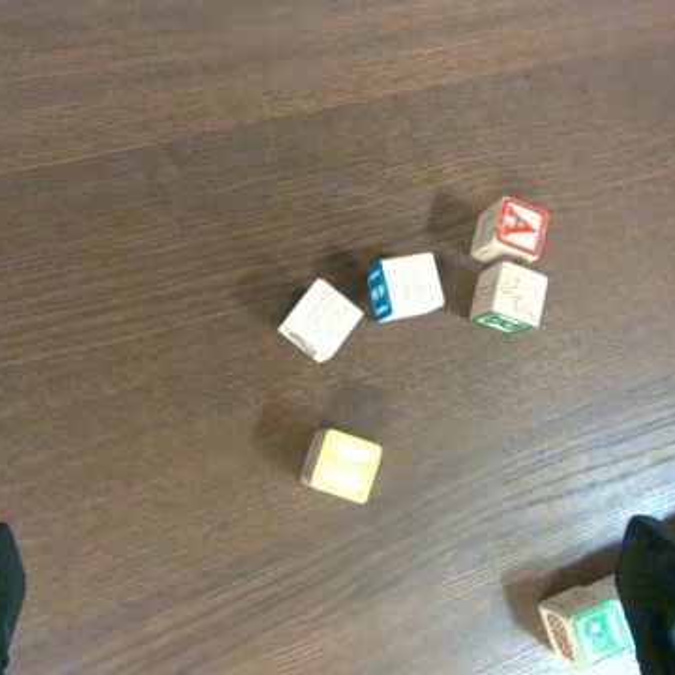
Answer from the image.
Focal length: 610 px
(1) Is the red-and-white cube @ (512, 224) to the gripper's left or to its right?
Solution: right
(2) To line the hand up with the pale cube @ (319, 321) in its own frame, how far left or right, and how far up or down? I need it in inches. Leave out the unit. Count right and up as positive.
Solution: [-0.1, -2.3]
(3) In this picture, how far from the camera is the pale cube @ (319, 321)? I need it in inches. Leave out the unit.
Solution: 12.4
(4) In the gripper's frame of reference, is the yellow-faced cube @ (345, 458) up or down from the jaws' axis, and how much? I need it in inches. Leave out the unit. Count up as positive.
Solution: -4.6
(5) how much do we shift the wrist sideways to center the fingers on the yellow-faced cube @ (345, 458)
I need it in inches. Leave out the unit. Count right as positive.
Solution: 0.4
